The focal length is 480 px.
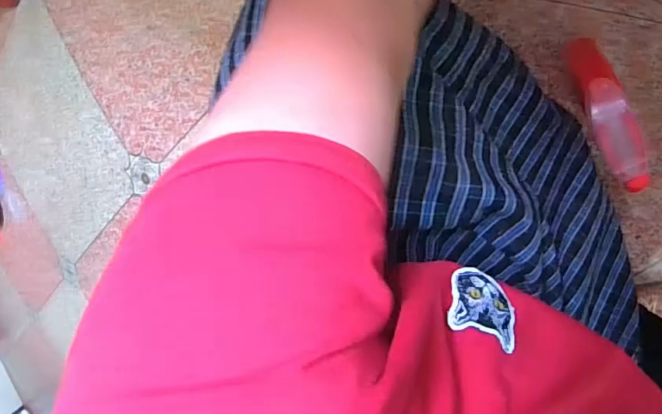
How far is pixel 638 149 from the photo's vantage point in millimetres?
275

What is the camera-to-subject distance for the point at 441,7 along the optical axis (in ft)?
1.068

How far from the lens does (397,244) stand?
36.6 centimetres

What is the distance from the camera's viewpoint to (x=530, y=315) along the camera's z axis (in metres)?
0.220

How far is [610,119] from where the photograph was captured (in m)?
0.274

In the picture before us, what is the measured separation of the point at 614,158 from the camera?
28.4cm
